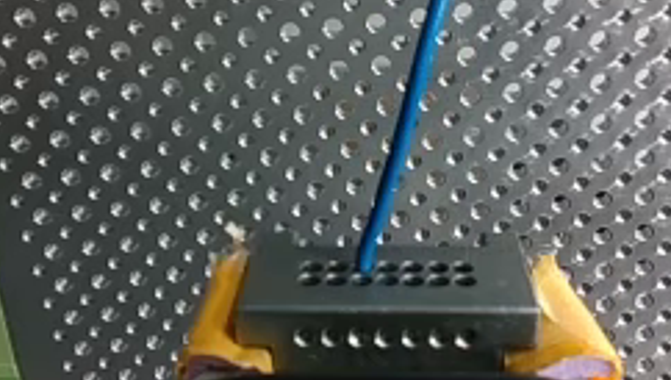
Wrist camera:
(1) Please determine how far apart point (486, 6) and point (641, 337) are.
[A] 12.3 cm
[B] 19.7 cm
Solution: B
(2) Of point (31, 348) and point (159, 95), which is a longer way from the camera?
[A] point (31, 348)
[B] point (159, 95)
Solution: A
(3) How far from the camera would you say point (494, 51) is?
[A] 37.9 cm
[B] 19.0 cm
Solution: A
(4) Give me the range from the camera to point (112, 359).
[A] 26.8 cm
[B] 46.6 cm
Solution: B
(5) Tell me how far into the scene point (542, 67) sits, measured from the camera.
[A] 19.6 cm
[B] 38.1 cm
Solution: B
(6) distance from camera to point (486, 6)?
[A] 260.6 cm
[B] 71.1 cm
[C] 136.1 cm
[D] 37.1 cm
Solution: D
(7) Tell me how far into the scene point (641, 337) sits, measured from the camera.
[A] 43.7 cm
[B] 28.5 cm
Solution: A
